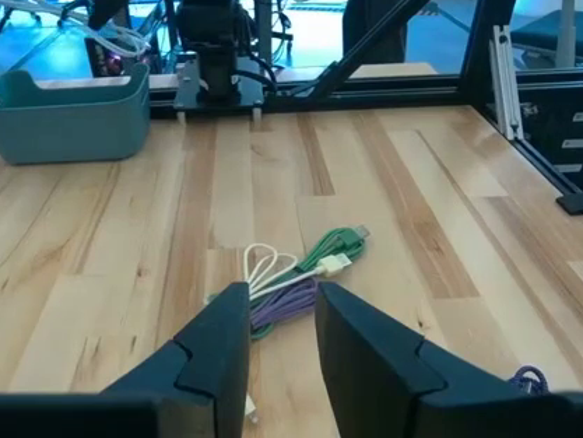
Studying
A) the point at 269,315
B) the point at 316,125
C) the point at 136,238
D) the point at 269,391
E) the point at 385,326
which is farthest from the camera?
the point at 316,125

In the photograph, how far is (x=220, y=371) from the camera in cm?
6.4

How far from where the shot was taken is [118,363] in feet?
1.045

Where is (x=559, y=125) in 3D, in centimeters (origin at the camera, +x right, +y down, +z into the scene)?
(39.5, -13.9, 71.4)

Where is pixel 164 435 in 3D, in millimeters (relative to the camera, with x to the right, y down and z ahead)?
(-10, 17, 35)

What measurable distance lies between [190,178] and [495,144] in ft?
1.250

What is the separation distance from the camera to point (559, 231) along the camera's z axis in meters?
0.454

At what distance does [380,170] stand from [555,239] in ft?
0.621

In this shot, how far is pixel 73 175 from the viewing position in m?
0.530

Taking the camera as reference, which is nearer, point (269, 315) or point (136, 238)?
point (269, 315)

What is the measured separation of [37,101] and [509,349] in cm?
65.8

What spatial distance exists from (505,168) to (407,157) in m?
0.109

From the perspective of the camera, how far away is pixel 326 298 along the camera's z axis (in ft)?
0.321

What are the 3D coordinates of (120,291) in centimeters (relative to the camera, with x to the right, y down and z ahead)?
(-14.7, 6.3, 37.6)

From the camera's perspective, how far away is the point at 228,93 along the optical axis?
648mm

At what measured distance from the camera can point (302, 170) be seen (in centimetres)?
54.2

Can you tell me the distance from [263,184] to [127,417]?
488mm

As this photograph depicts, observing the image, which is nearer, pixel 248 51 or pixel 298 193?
pixel 298 193

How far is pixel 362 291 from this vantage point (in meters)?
0.384

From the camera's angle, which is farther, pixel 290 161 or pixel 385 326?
pixel 290 161

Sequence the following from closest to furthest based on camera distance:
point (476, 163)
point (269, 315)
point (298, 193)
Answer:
point (269, 315)
point (298, 193)
point (476, 163)

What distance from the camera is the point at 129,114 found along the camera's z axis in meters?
0.535

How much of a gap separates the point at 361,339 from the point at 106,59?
2.741m
